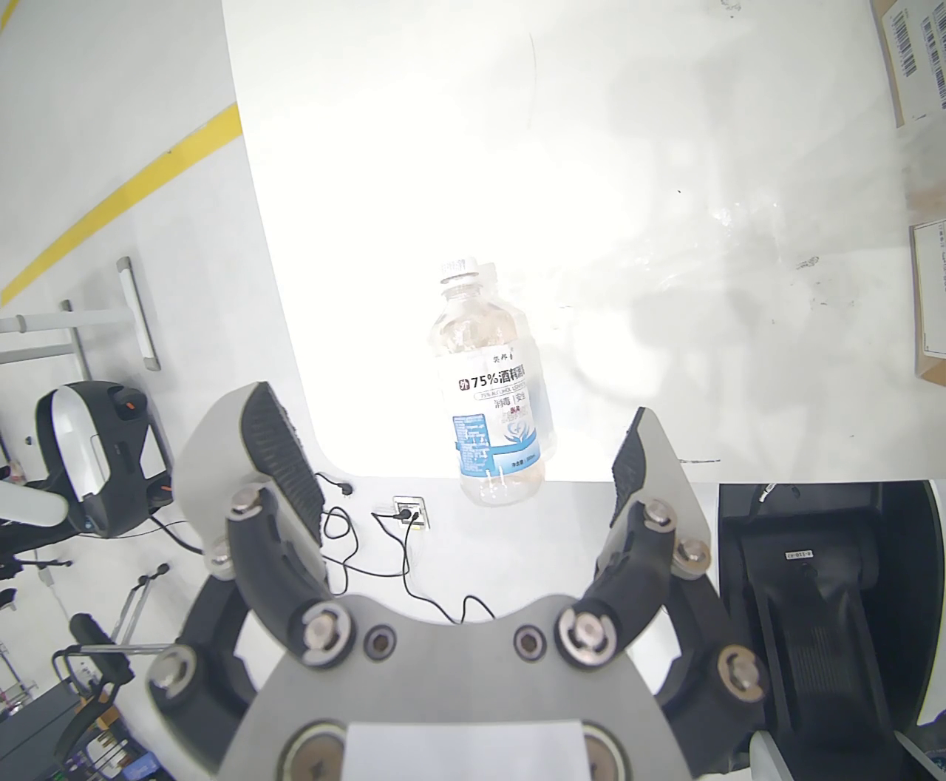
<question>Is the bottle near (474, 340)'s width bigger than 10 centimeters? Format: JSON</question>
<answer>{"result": false}</answer>
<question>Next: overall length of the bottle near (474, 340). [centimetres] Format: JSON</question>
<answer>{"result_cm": 17.6}</answer>
